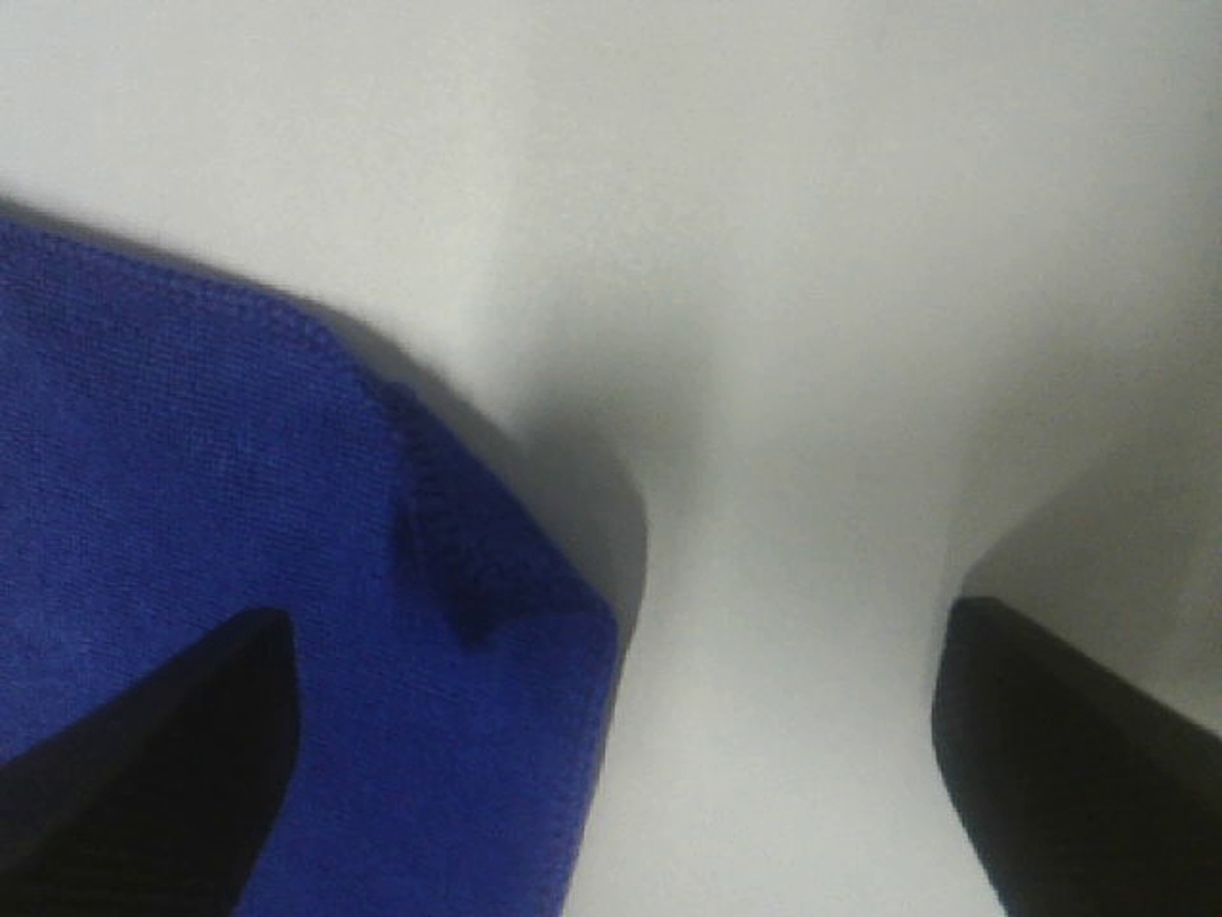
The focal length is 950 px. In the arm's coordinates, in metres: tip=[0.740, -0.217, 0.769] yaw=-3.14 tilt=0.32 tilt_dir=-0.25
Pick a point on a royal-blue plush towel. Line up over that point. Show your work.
Royal-blue plush towel: at (205, 467)
Where the gripper would land: (649, 608)
Error right in the image ≈ -0.070 m
Error up in the image ≈ 0.015 m
Image right, in the arm's axes = (cos(yaw), sin(yaw)) = (cos(-3.14), sin(-3.14)) = (-1.000, -0.002)
Image up, in the arm's axes = (-sin(yaw), cos(yaw)) = (0.002, -1.000)
Move = error right × image right + error up × image up = -0.070 × (-1.000, -0.002) + 0.015 × (0.002, -1.000) = (0.070, -0.015) m
Target = tip + move = (0.740, -0.217) + (0.070, -0.015) = (0.810, -0.232) m
Distance to move = √(0.070² + (-0.015)²) = 0.072 m
Lined up before the move (within 0.02 m)? 0.072 ≥ 0.02, so no
